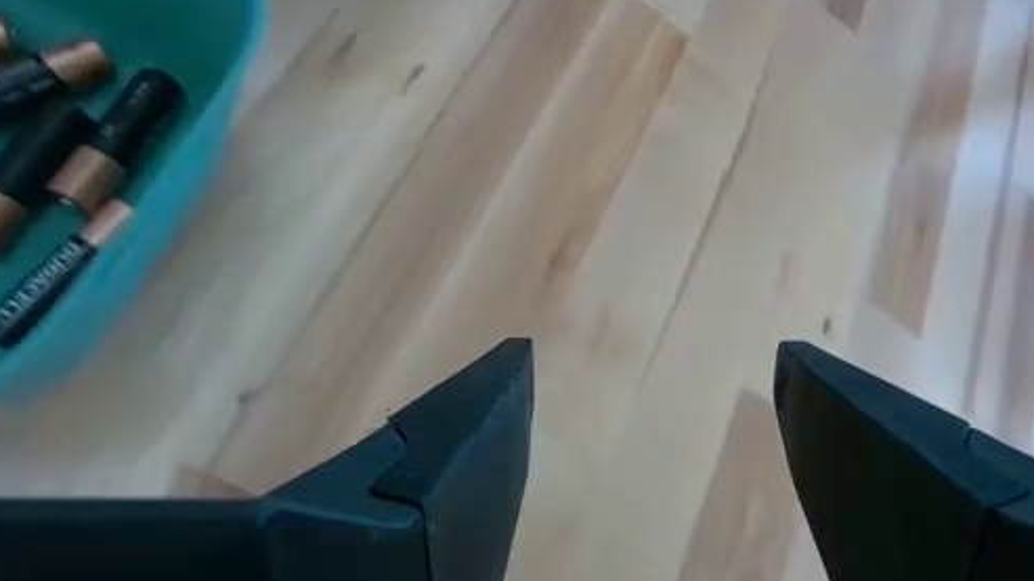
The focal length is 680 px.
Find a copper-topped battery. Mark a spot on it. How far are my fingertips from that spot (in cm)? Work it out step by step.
Where the fingertips would meet: at (659, 378), depth ≈ 11.0 cm
Copper-topped battery: at (91, 177), depth ≈ 19.8 cm
Ahead = object depth - fingertip depth = 19.8 - 11.0 = 8.8 cm
Right of the fingertips ≈ -15.9 cm
Down from the fingertips ≈ -4.3 cm
Straight-line distance = √(ahead² + right² + down²) = √(8.8² + (-15.9)² + (-4.3)²) = 18.7 cm
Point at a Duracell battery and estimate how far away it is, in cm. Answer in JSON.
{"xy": [7, 326], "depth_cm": 18.0}
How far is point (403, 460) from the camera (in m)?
0.07
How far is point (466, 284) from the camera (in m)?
0.25
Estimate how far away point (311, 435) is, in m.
0.22
